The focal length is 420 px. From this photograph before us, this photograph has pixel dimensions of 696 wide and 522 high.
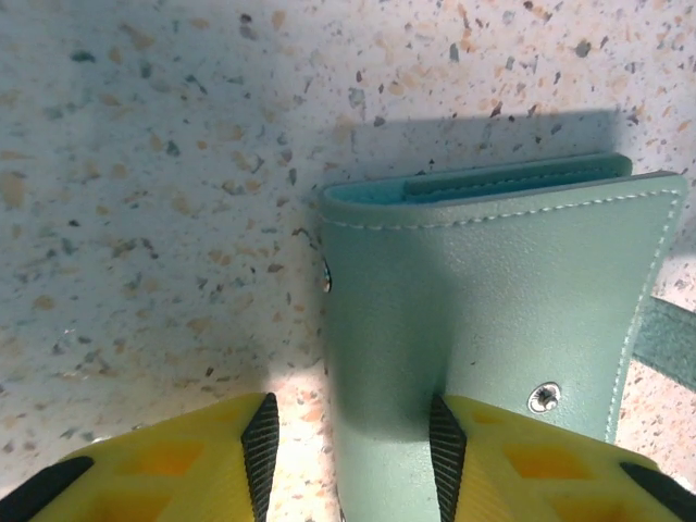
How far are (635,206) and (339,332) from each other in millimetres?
64

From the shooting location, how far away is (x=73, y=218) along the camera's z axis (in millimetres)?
69

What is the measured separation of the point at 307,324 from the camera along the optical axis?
0.092 meters

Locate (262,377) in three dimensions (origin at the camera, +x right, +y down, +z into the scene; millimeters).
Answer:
(-19, 26, 94)

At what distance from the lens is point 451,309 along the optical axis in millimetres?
81

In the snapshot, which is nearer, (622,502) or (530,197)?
(622,502)

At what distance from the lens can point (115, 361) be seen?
0.081 metres

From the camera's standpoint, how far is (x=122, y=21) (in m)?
0.061

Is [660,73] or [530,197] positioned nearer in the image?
[530,197]

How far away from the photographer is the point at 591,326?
0.095 m

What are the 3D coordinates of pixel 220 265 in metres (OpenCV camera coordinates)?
(-0.024, 0.001, 0.080)

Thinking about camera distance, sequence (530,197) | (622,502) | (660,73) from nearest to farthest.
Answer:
(622,502) → (530,197) → (660,73)

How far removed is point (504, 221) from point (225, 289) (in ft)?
0.176

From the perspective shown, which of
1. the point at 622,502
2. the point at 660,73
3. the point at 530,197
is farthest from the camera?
the point at 660,73

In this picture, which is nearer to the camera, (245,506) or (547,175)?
(245,506)

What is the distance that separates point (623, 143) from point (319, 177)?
7.7 cm

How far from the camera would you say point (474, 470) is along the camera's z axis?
63 mm

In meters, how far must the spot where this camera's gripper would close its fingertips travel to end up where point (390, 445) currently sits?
0.011

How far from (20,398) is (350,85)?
0.274 ft

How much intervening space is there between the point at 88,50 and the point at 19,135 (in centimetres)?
1.6

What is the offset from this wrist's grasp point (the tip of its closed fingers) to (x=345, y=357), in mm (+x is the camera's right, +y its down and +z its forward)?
(-2, -14, -6)

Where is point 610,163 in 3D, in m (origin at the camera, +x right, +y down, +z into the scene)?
(0.060, -0.022, 0.097)

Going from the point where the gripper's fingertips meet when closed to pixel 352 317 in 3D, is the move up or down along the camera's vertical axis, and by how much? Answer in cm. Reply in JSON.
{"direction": "up", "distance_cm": 2.3}

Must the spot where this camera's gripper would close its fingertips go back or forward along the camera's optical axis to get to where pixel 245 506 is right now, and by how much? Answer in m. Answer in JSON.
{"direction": "back", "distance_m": 0.024}

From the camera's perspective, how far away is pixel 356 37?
0.072 meters

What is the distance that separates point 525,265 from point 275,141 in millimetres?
52

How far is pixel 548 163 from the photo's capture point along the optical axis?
0.092m
